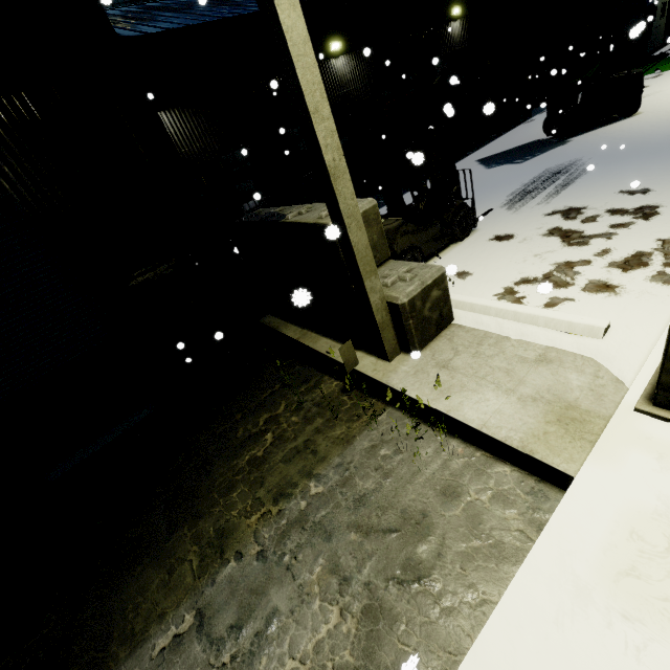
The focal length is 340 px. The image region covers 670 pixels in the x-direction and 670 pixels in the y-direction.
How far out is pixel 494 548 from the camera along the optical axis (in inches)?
113

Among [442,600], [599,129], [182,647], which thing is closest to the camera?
[442,600]

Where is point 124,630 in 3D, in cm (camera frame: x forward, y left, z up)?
(349, 220, -308)

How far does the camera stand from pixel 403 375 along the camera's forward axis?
4566mm

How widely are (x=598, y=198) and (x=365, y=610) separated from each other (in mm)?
8097

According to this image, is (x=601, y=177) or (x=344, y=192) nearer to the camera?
(x=344, y=192)

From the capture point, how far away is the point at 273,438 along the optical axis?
16.8ft

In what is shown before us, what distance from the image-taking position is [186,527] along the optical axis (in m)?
4.32

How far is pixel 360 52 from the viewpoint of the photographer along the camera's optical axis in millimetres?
16438

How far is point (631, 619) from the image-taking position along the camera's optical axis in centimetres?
191

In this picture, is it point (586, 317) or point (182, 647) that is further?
point (586, 317)

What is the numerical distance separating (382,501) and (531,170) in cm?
1016

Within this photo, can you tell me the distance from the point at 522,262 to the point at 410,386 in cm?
320

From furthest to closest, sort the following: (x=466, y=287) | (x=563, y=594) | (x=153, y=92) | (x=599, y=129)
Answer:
(x=153, y=92) > (x=599, y=129) > (x=466, y=287) > (x=563, y=594)

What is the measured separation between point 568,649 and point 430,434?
89.6 inches

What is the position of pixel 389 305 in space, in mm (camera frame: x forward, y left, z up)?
(4520, -741, 403)

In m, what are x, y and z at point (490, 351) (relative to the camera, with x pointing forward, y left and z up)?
(4.39, -2.04, -0.21)

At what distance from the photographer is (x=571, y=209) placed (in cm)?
668

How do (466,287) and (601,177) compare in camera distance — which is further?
(601,177)

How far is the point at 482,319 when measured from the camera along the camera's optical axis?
480 cm

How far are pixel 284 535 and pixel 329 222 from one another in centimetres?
390

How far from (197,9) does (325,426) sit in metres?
11.5

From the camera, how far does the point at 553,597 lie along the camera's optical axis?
6.84 feet
